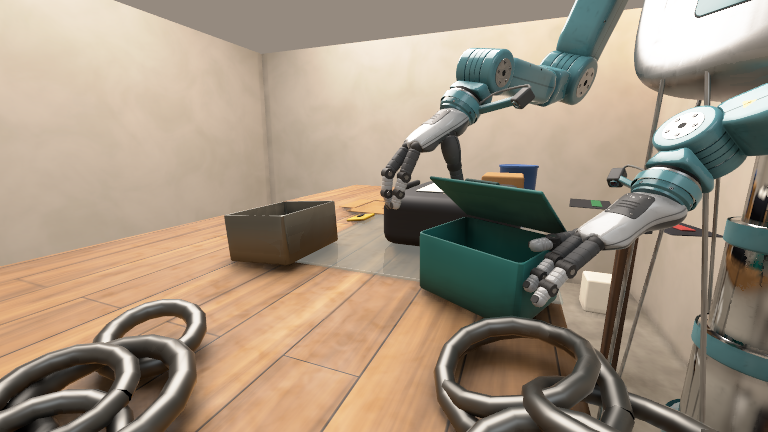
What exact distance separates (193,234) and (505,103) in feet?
2.516

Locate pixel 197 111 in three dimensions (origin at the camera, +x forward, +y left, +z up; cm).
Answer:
(262.3, 148.1, 83.0)

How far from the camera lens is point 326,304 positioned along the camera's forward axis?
0.464 m

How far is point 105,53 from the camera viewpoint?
2019 millimetres

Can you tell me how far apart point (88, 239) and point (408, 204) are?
2292 mm

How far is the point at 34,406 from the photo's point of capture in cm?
23.6

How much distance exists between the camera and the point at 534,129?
2.454 meters

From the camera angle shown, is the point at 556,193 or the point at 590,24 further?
the point at 556,193

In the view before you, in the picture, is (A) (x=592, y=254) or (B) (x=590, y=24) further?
(B) (x=590, y=24)

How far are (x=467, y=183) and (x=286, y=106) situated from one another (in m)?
3.144

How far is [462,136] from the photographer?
2655 mm

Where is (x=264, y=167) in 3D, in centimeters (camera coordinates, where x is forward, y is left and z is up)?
(336.9, 121.9, 49.5)

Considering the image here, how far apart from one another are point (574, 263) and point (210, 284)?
20.30 inches

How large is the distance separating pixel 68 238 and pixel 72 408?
7.626 ft

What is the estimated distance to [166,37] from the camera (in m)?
2.351

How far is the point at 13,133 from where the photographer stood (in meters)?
1.681

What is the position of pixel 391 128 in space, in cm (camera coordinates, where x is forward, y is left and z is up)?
(286.1, -6.5, 75.8)

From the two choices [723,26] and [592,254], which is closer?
[592,254]

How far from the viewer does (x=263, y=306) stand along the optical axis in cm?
45.7

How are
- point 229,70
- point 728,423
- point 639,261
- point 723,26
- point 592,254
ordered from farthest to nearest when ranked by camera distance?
1. point 229,70
2. point 639,261
3. point 728,423
4. point 723,26
5. point 592,254

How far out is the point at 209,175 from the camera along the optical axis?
109.20 inches

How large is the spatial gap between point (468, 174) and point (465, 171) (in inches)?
1.36

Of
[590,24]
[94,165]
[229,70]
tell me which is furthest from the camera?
[229,70]
